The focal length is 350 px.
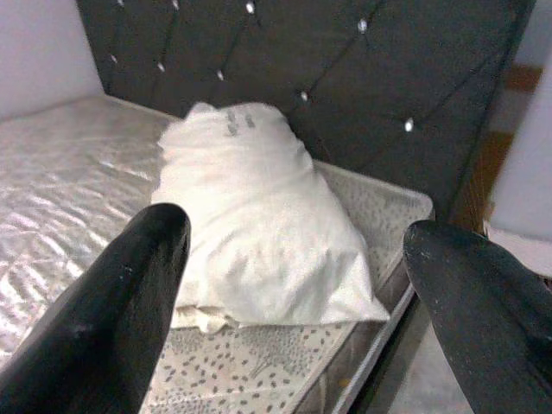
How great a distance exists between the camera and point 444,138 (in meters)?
0.698

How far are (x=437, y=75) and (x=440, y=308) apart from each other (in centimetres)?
67.7

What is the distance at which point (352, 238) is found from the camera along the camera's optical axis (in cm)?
50.3

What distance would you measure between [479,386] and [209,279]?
417 mm

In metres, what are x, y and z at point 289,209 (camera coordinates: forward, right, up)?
(0.521, 0.020, -0.004)

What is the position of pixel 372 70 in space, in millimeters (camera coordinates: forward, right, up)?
(718, 198, 280)

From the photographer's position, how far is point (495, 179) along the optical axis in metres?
1.030

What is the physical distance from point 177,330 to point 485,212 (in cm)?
99.9

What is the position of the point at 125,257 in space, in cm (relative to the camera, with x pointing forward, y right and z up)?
(7.1, -3.0, -1.0)

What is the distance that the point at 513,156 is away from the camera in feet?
3.201

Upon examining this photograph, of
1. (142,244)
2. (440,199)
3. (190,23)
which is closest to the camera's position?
(142,244)

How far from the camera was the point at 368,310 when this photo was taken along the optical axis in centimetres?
48.9

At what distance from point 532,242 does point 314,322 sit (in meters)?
0.884

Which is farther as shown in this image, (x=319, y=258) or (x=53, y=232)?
(x=53, y=232)

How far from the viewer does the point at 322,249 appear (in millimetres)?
485

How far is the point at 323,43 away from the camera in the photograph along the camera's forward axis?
75.4cm

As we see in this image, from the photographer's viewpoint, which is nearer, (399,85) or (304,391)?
(304,391)

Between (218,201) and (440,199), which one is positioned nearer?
(218,201)

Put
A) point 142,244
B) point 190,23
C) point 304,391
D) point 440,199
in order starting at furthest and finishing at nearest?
point 190,23 > point 440,199 > point 304,391 > point 142,244

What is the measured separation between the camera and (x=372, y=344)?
547mm

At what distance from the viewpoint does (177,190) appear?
58.2cm

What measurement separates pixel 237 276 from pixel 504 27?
578 mm

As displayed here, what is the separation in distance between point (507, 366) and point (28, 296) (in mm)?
672
